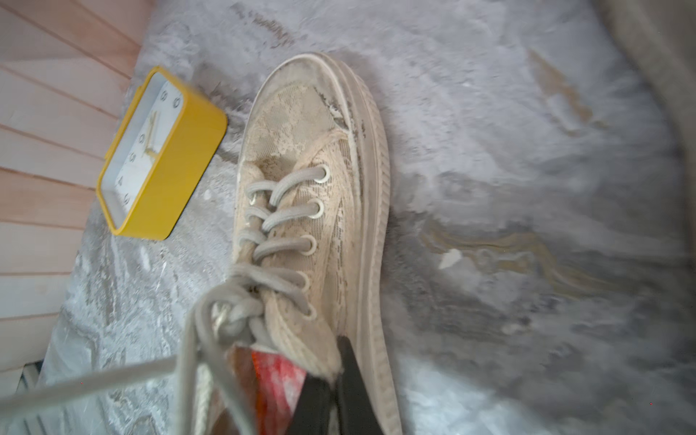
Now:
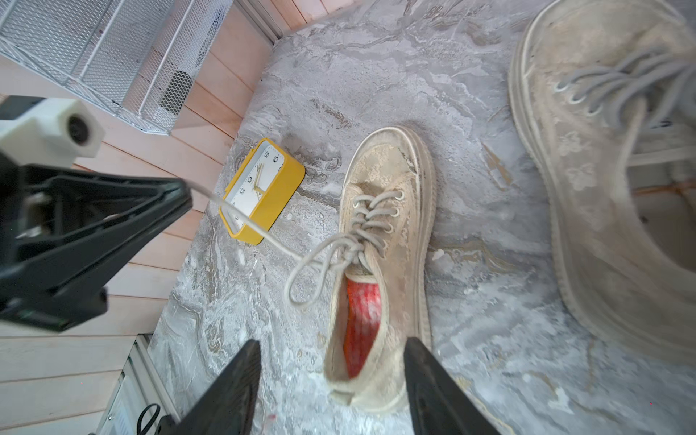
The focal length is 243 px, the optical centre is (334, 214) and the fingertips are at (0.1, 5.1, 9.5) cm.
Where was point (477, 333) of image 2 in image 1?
[532, 409]
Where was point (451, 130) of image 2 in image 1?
[466, 30]
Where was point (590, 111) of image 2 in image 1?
out of view
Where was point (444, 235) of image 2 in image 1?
[460, 222]
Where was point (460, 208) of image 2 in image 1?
[489, 172]
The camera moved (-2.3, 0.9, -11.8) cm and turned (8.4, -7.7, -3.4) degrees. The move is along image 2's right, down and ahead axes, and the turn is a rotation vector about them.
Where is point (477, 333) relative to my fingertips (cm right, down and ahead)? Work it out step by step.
Match in image 1: (532, 409)
Lens distortion: small
Corrected for the turn = (532, 409) rotated by (-8.4, 7.7, 3.4) degrees = (617, 530)
Disparity in y = 530 - 333 = 197 px
Pixels from centre = 530 - 214 = 316 px
Depth = (focal length * move down - pixels from centre * move ahead) / disparity = (243 * 0.9 - 316 * (-11.8)) / 197 = (218.7 - (-3728.8)) / 197 = 3947.5 / 197 = 20.0 cm
Right of the camera ~ 11.8 cm
Down from the camera ~ 9.2 cm
Offset = (right, down, depth) - fingertips = (11.8, 9.2, 20.0) - (0.1, 5.1, 9.5) = (11.7, 4.1, 10.5) cm
Is that point where the fingertips would close? no
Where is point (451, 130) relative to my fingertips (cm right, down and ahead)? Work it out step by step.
Match in image 1: (466, 30)
Lens distortion: small
Corrected for the turn = (466, 30) rotated by (-8.4, 7.7, 3.4) degrees = (506, 77)
Disparity in x = 506 - 451 = 55 px
Pixels from centre = 506 - 334 = 172 px
Depth = (focal length * move right - pixels from centre * move ahead) / disparity = (243 * (-2.3) - 172 * (-11.8)) / 55 = (-558.9 - (-2029.6)) / 55 = 1470.7 / 55 = 26.7 cm
Right of the camera ~ 12.9 cm
Down from the camera ~ -8.6 cm
Offset = (right, down, depth) - fingertips = (12.9, -8.6, 26.7) - (0.1, 5.1, 9.5) = (12.8, -13.7, 17.2) cm
Is that point where the fingertips would close? no
